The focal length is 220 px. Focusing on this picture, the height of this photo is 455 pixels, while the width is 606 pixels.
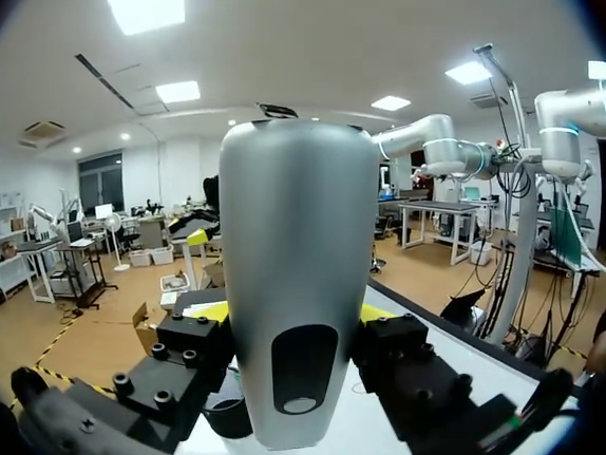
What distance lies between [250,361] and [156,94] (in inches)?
138.37

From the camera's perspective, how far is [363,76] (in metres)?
2.59

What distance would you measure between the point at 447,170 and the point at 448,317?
90.2cm

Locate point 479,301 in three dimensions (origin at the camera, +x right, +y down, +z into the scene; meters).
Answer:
(1.677, 0.712, 1.534)

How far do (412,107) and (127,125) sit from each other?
5569mm

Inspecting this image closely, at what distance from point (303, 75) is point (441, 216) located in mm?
3301

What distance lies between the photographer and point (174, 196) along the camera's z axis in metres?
4.51

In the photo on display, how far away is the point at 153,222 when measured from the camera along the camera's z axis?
334.5cm

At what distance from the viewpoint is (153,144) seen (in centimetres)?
423.5

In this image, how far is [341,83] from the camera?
2868 mm

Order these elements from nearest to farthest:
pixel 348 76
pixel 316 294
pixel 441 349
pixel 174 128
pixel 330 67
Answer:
pixel 316 294, pixel 441 349, pixel 330 67, pixel 348 76, pixel 174 128

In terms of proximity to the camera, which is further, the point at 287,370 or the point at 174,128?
the point at 174,128

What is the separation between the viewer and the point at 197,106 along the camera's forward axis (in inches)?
119.95

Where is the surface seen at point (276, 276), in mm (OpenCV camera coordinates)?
(-8, 15, 67)

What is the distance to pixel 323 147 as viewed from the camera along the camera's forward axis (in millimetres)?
59

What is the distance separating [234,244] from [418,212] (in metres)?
5.99

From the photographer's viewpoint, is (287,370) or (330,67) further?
(330,67)

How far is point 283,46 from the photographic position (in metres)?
1.81

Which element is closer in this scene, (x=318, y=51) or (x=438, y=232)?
(x=318, y=51)

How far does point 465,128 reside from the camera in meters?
4.11

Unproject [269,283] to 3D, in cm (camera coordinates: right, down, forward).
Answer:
(-1.0, 1.7, 6.7)

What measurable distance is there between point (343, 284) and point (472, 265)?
3.32 meters

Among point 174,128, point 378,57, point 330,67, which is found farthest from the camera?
point 174,128
